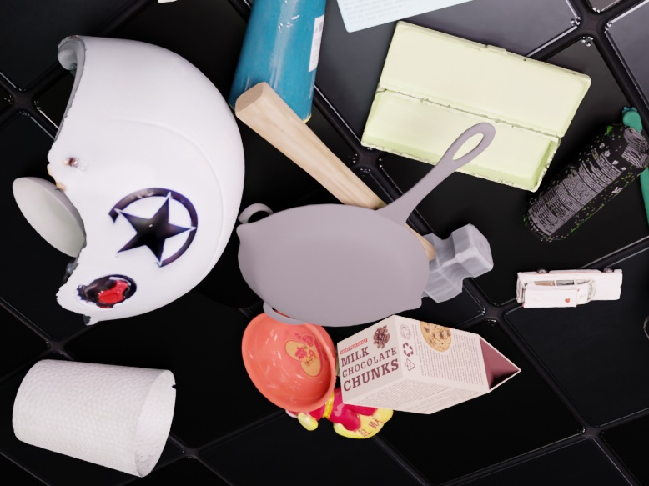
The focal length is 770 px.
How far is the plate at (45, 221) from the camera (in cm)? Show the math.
Edge pixels: (16, 178), (78, 256)
Actual span: about 10.7 cm
Span in pixels = sqrt((78 - 16)^2 + (256 - 178)^2) = 100 px
Depth = focal length * actual span / span in pixels = 770 * 10.7 / 100 = 82.4 cm
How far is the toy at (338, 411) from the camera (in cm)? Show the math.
Edge pixels: (286, 412), (381, 429)
Actual span: about 12.2 cm
Span in pixels = sqrt((381 - 286)^2 + (429 - 412)^2) = 97 px
Depth = focal length * actual span / span in pixels = 770 * 12.2 / 97 = 96.8 cm
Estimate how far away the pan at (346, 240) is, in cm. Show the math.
Edge pixels: (235, 232), (493, 139)
Actual span: about 26.2 cm
Span in pixels = sqrt((493 - 235)^2 + (232 - 139)^2) = 274 px
Depth = focal length * actual span / span in pixels = 770 * 26.2 / 274 = 73.6 cm
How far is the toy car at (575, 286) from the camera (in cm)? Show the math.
Edge pixels: (516, 290), (621, 286)
Actual span: about 11.6 cm
Span in pixels = sqrt((621 - 516)^2 + (290 - 286)^2) = 105 px
Depth = focal length * actual span / span in pixels = 770 * 11.6 / 105 = 85.1 cm
